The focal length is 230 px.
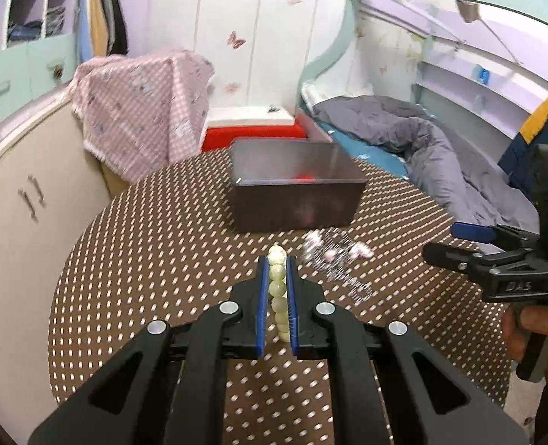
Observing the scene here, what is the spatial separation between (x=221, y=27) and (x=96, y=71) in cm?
90.6

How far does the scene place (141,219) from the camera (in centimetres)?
24.9

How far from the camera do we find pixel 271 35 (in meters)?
1.194

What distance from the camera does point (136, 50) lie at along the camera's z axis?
96.0 centimetres

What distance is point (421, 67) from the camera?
144.7 cm

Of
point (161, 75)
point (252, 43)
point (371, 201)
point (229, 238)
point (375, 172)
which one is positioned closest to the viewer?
point (229, 238)

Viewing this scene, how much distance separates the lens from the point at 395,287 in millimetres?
215

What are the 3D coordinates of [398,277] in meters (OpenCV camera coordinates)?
(0.134, 0.062, 0.225)

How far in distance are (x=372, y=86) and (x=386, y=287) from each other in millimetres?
1918

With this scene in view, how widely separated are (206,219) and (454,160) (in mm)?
983

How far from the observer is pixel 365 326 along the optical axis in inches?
2.84

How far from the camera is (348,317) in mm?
72

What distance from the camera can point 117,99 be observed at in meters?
0.686

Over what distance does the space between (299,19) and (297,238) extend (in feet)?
5.370

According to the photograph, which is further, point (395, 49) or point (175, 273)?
point (395, 49)

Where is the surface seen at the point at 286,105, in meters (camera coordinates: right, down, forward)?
(0.092, -0.869, 1.593)

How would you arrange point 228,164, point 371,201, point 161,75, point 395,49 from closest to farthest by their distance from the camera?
point 371,201 < point 228,164 < point 161,75 < point 395,49

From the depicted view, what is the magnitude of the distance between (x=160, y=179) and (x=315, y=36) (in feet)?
5.274

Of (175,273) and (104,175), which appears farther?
(104,175)

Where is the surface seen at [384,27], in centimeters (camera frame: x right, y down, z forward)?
(87.4, -150.3, 119.9)

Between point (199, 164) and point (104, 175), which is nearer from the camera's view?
point (199, 164)

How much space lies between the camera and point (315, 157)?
0.301 m

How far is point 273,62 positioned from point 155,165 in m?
1.087
